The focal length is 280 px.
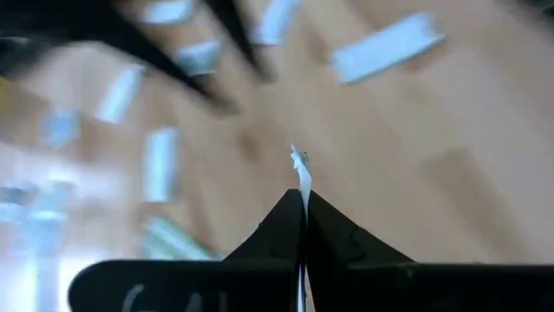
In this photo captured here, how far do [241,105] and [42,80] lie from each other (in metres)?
0.414

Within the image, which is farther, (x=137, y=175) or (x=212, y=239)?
(x=137, y=175)

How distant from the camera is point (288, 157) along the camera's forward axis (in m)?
0.257

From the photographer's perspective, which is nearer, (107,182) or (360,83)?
(360,83)

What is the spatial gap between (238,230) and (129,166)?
6.63 inches

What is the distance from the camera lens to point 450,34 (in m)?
0.241

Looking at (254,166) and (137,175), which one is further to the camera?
(137,175)

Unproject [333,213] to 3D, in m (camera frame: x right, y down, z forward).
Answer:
(0.017, 0.017, 0.084)

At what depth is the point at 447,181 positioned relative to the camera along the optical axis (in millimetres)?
202

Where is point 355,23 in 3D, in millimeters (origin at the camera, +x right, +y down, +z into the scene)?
(79, -133, 282)

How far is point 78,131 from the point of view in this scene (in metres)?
0.392

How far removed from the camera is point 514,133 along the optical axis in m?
0.197

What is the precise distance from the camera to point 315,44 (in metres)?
0.292

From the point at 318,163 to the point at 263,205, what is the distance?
0.060 m

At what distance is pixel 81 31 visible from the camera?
92 millimetres

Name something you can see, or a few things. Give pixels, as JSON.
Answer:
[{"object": "thin white strip wrapper", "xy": [300, 166]}]

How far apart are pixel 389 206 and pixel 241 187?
0.422 ft

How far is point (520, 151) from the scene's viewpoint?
0.192 meters
